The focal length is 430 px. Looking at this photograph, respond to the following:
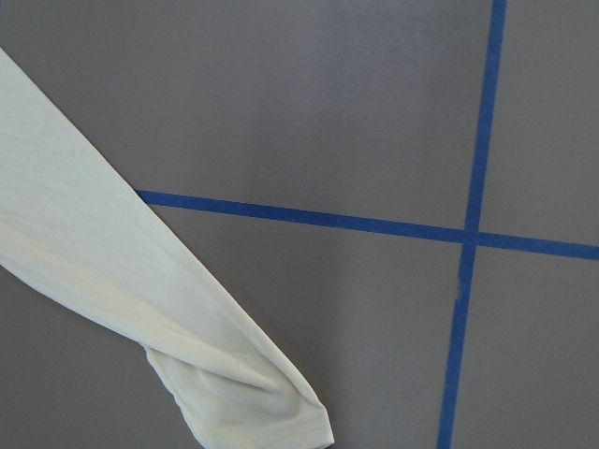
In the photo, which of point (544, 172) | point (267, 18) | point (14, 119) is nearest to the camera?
point (544, 172)

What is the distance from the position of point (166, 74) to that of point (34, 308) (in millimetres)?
217

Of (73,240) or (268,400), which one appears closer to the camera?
(268,400)

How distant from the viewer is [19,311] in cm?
35.2

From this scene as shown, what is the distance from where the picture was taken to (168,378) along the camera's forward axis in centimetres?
33.3

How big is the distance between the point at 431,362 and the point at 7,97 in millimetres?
396

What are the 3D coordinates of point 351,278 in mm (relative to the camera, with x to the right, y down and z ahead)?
(38, 41, 322)

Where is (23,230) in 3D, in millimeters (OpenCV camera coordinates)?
(-225, 6, 352)

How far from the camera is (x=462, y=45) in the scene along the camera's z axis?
31.4cm

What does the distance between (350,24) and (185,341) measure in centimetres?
26.9

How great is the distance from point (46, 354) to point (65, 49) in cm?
24.7

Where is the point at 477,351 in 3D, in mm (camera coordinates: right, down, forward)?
(128, 93, 312)

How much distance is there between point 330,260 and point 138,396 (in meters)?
0.187

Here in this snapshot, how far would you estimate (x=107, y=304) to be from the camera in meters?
0.336

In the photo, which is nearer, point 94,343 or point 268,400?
point 268,400

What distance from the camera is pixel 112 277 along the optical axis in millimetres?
339

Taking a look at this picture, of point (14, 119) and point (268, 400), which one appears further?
point (14, 119)

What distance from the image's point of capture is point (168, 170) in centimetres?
33.9

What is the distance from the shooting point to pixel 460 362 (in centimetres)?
31.3

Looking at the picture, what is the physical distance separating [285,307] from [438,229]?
5.00 inches

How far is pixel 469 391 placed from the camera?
31.3 cm

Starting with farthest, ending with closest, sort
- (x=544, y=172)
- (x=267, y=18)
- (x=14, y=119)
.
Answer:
(x=14, y=119), (x=267, y=18), (x=544, y=172)

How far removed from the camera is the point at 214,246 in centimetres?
33.5
